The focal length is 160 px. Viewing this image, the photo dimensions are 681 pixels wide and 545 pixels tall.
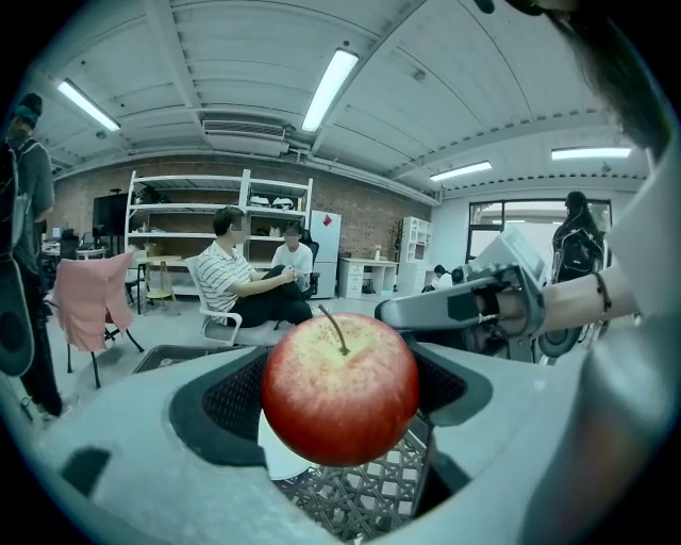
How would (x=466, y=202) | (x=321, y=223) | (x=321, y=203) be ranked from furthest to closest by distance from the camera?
(x=466, y=202)
(x=321, y=203)
(x=321, y=223)

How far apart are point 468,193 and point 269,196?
491.8cm

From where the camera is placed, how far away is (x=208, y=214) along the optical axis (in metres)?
2.31

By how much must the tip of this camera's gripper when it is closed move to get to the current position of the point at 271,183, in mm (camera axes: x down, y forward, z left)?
(-1359, 2068, 1056)

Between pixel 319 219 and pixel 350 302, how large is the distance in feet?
5.25

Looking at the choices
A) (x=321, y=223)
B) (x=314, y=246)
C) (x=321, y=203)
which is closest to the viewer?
(x=314, y=246)

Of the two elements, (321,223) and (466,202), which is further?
(466,202)

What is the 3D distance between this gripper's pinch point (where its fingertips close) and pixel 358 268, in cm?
311.7

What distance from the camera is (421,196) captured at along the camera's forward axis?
12.516 ft

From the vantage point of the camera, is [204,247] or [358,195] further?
[358,195]

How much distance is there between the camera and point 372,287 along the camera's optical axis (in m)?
3.79

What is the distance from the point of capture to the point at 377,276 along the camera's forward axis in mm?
3706

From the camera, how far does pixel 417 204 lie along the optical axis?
4.35 meters

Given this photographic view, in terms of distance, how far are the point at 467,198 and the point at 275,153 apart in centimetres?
505.0

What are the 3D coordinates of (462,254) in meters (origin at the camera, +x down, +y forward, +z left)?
(-0.401, 3.960, -3.501)

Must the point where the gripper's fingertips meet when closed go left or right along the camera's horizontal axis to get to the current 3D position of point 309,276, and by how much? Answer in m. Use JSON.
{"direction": "left", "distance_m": 0.367}

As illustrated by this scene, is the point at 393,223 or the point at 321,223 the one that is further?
the point at 393,223

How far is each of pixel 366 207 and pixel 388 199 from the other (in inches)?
29.75

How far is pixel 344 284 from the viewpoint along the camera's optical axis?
10.671 ft

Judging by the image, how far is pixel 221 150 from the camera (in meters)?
2.11

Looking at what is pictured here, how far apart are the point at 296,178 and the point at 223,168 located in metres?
1.41

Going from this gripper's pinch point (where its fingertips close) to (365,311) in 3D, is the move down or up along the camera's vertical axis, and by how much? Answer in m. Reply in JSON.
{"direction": "down", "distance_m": 0.660}

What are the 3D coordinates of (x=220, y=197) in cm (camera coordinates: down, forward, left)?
(-129.8, 237.4, 217.0)

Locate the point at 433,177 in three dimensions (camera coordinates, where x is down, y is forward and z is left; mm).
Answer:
(-1871, 2742, -1897)

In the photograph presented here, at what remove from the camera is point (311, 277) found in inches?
74.09

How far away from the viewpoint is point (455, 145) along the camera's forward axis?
1983 millimetres

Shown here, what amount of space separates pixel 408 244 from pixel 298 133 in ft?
11.45
